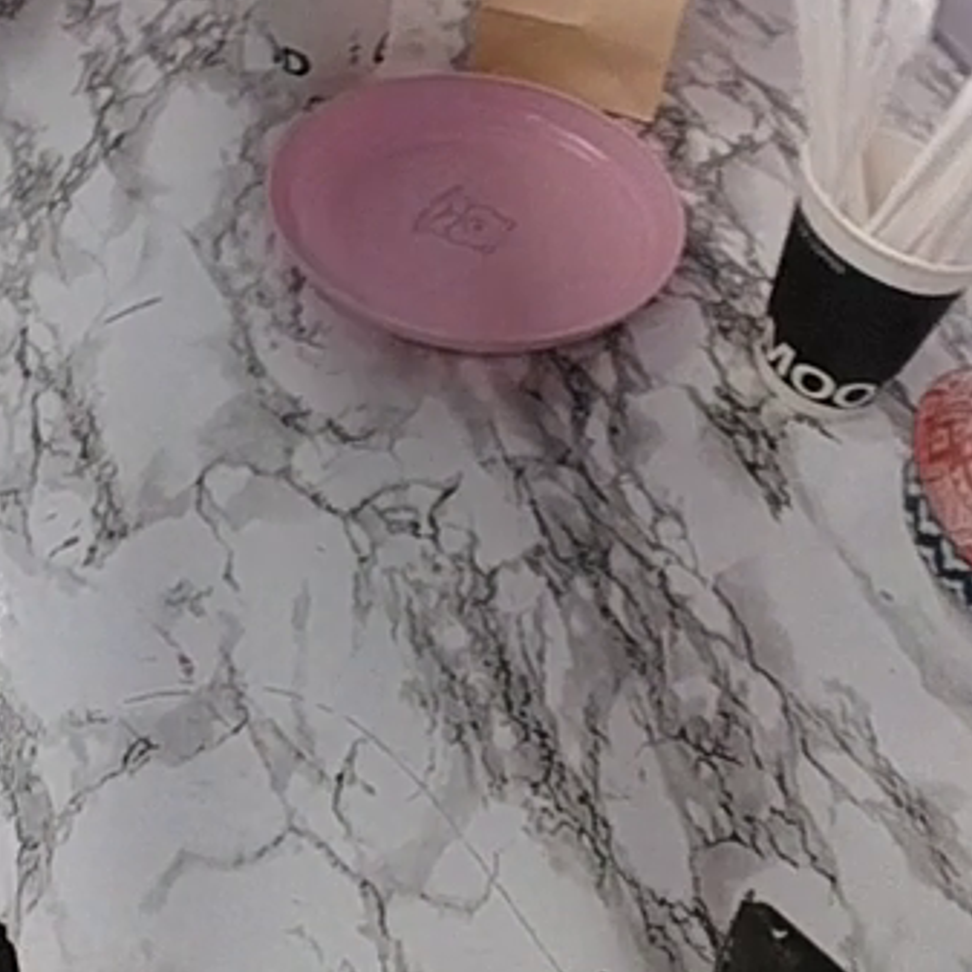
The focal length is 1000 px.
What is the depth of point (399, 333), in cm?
40.8
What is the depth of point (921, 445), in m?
0.34
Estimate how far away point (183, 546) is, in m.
0.37
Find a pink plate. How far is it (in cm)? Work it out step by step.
Pixel: (471, 211)
Opposite edges: (275, 213), (682, 213)
Size in pixels = 682 − 275 = 407 px
Real size ≈ 19.3 cm
Depth = focal length × real size ÷ size in pixels = 1000 × 19.3 ÷ 407 = 47.4 cm
